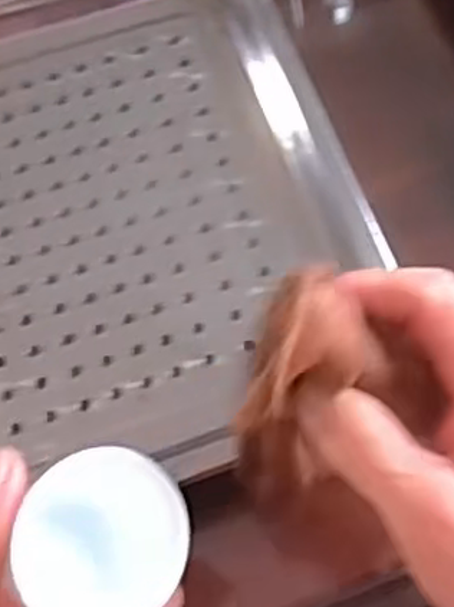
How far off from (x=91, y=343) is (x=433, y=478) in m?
0.211

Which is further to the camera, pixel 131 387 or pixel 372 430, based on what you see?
pixel 131 387

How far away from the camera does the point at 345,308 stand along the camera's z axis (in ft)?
0.957

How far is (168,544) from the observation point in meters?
0.303

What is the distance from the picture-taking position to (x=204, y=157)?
47.8 centimetres

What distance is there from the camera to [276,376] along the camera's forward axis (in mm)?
287

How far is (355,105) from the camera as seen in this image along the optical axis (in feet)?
2.082

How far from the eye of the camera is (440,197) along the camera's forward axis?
50.1cm

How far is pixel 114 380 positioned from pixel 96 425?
0.072 ft

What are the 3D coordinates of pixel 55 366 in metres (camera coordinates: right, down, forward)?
(-0.078, 0.028, 0.438)

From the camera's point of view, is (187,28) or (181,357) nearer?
(181,357)

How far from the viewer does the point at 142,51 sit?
0.507 metres

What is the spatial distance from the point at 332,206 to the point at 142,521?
0.201 m

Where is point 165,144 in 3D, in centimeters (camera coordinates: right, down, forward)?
(-3.1, -8.4, 48.5)

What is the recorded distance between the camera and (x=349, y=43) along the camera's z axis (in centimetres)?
65.2

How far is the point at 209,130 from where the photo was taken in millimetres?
484

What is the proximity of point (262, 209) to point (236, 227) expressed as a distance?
0.016 m

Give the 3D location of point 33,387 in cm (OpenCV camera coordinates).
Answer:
(-8.7, 3.8, 43.3)

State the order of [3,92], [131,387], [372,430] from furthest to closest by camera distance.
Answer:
1. [3,92]
2. [131,387]
3. [372,430]

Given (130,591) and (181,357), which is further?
(181,357)

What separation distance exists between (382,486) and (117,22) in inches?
13.13

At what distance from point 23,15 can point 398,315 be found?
32.0 cm

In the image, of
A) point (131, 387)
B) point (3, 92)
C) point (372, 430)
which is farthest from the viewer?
point (3, 92)
